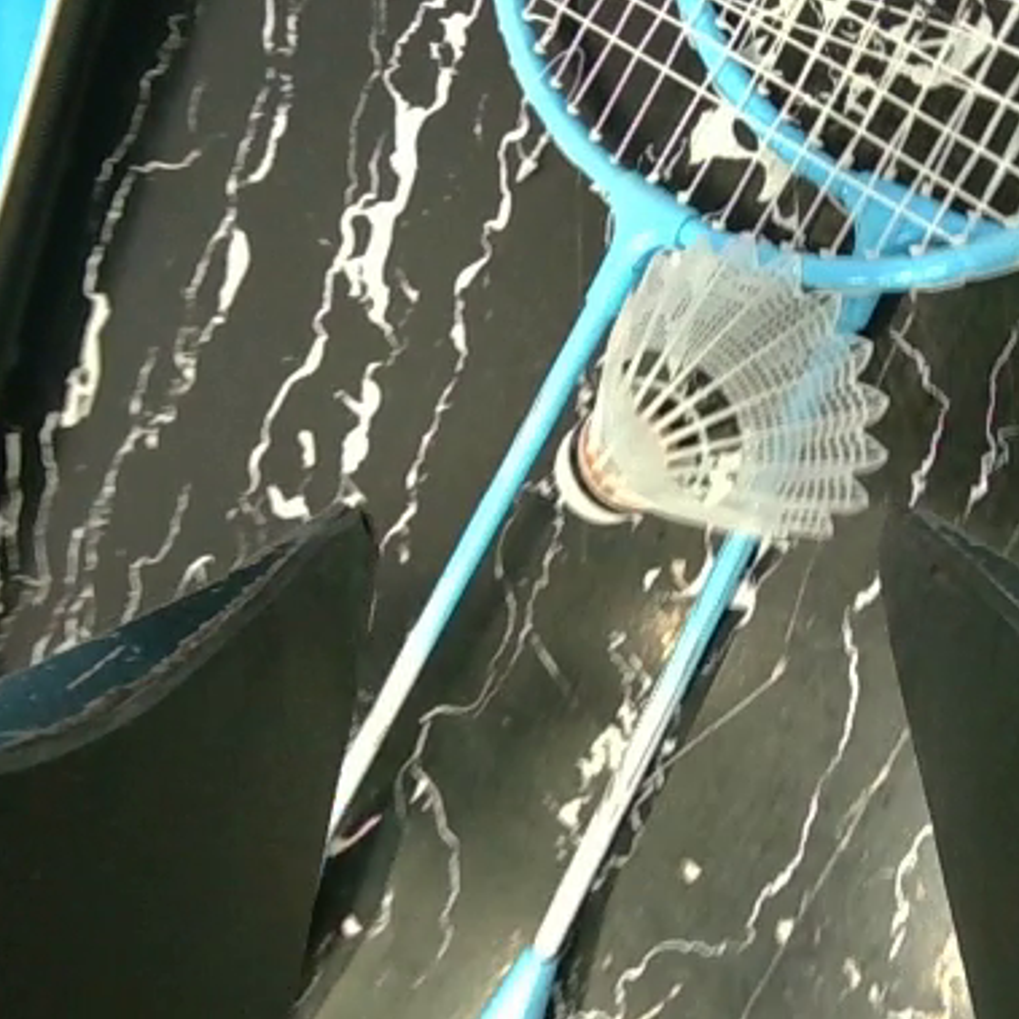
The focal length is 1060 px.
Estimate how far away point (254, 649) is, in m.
0.102
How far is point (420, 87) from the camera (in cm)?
29.7
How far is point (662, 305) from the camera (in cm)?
22.3
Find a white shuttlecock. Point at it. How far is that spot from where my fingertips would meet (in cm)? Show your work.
Where the fingertips would meet: pixel (629, 533), depth ≈ 14.9 cm
White shuttlecock: pixel (729, 418), depth ≈ 21.1 cm
Forward = object depth - fingertip depth = 21.1 - 14.9 = 6.2 cm
Right of the fingertips ≈ 1.9 cm
Down from the fingertips ≈ -1.5 cm
Distance = √(forward² + right² + down²) = √(6.2² + 1.9² + (-1.5)²) = 6.7 cm
